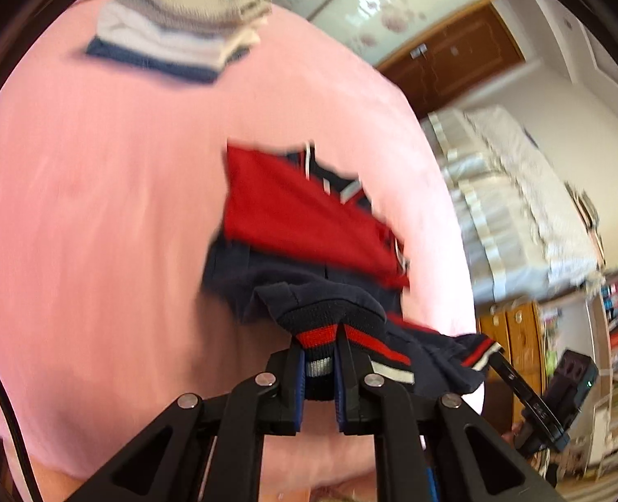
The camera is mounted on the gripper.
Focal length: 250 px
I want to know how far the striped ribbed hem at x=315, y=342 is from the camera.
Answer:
The striped ribbed hem at x=315, y=342 sits 98mm from the camera.
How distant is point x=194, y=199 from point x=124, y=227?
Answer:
distance from point x=124, y=227 to point x=194, y=199 is roughly 79mm
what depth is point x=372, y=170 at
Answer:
Along the camera's viewing axis, point x=372, y=170 is 505mm out.
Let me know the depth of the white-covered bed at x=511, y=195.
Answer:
Relative to the camera, the white-covered bed at x=511, y=195 sits at a depth of 1066mm.
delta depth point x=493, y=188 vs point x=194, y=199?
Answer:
The depth offset of point x=493, y=188 relative to point x=194, y=199 is 896mm.
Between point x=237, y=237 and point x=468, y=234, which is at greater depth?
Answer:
Of point x=237, y=237 and point x=468, y=234, the one sitting further away is point x=468, y=234.
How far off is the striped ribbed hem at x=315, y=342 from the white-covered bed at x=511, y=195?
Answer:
From the white-covered bed at x=511, y=195 to the striped ribbed hem at x=315, y=342 it is 1550mm.
